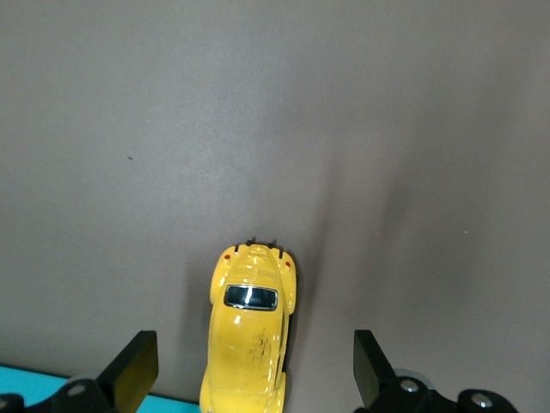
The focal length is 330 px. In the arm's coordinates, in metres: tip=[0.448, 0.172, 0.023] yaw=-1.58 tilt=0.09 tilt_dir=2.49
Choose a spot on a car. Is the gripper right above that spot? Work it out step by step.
Car: at (249, 335)
Spot straight below the gripper: (256, 336)
Error right in the picture: about -0.003 m
Error up in the picture: about 0.002 m
Picture right, in the arm's axes = (cos(yaw), sin(yaw)) = (cos(-1.58), sin(-1.58)) = (-0.009, -1.000)
Picture up, in the arm's axes = (-sin(yaw), cos(yaw)) = (1.000, -0.009)
Move = error right * picture right + error up * picture up = -0.003 * (-0.009, -1.000) + 0.002 * (1.000, -0.009) = (0.002, 0.003) m
New position = tip + move = (0.448, 0.172) + (0.002, 0.003) = (0.450, 0.175) m
Distance to move = sqrt(0.002^2 + 0.003^2) = 0.004 m
Lined up (within 0.02 m)? 0.004 < 0.02, so yes
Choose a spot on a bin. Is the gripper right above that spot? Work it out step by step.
Bin: at (35, 389)
Spot straight below the gripper: (256, 336)
Error right in the picture: about -0.132 m
Error up in the picture: about -0.043 m
Picture right, in the arm's axes = (cos(yaw), sin(yaw)) = (cos(-1.58), sin(-1.58)) = (-0.009, -1.000)
Picture up, in the arm's axes = (-sin(yaw), cos(yaw)) = (1.000, -0.009)
Move = error right * picture right + error up * picture up = -0.132 * (-0.009, -1.000) + (-0.043) * (1.000, -0.009) = (-0.042, 0.132) m
New position = tip + move = (0.448, 0.172) + (-0.042, 0.132) = (0.406, 0.304) m
Distance to move = sqrt((-0.042)^2 + 0.132^2) = 0.139 m
Lined up (within 0.02 m)? 0.139 >= 0.02, so no
